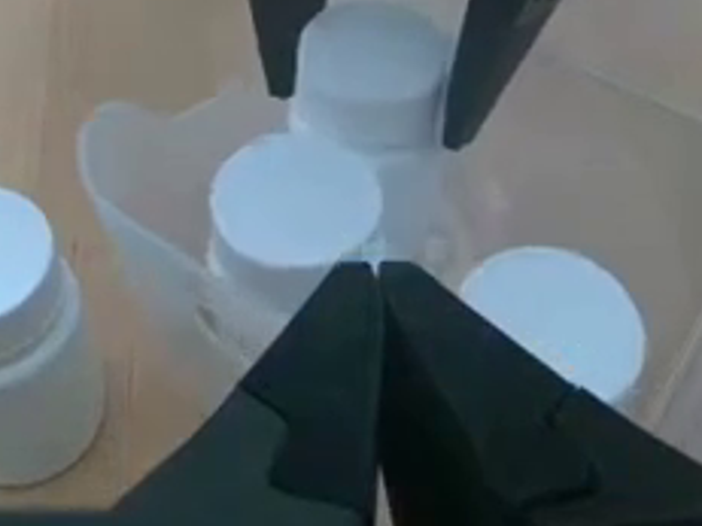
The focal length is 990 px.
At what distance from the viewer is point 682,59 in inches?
13.62

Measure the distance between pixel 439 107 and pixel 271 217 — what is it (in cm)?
5.5

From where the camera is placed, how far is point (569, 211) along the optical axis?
0.301 m

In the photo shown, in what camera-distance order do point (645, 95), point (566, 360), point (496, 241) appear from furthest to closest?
1. point (645, 95)
2. point (496, 241)
3. point (566, 360)

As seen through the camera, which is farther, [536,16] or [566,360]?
[536,16]

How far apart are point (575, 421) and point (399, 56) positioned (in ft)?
0.560

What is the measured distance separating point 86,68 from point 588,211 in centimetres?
16.8

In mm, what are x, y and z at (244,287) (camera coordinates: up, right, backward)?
(-5, -22, -204)

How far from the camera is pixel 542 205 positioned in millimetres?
302

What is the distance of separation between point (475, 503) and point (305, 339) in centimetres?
2.1

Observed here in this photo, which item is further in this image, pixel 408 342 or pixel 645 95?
pixel 645 95

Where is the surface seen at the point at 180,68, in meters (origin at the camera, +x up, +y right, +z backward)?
(0.066, -0.058, -0.326)

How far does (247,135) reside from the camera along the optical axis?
30.9 cm

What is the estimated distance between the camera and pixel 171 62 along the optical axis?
328 mm

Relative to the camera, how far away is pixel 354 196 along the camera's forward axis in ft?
0.677

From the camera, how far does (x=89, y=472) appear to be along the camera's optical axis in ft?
0.797

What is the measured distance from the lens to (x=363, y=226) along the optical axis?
202mm

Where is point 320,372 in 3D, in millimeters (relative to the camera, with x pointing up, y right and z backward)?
(-8, -3, -79)

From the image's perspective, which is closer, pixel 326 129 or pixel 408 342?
pixel 408 342

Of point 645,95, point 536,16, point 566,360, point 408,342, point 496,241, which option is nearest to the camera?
point 408,342

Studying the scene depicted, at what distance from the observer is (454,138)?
0.772 ft

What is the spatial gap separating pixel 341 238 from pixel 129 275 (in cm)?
9.2
